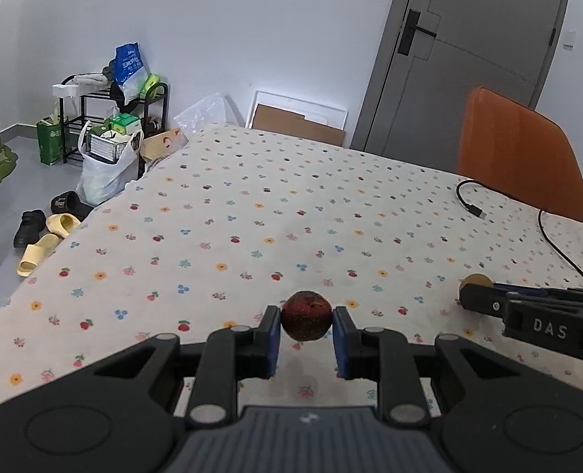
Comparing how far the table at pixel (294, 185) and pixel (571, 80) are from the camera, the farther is pixel (571, 80).
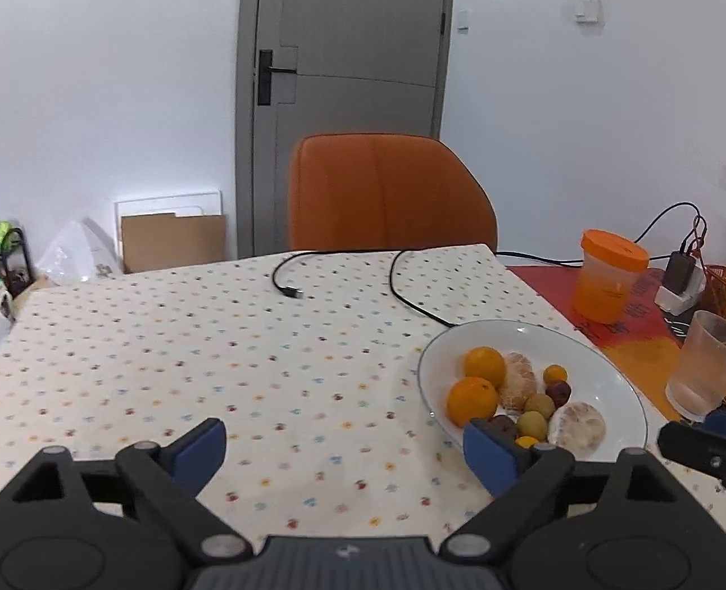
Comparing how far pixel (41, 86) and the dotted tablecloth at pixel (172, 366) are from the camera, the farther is pixel (41, 86).
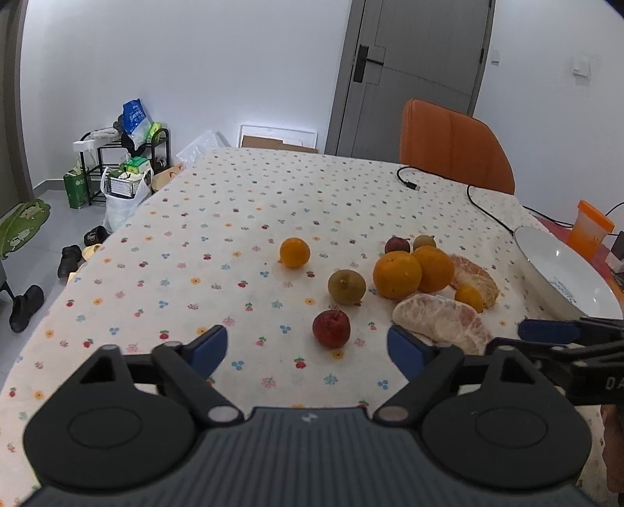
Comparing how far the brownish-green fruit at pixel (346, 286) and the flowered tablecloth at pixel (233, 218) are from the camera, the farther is the flowered tablecloth.
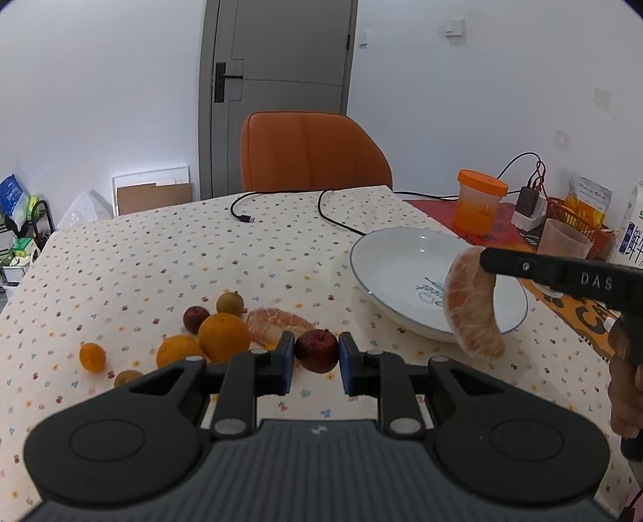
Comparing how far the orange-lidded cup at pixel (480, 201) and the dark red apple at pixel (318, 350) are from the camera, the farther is the orange-lidded cup.
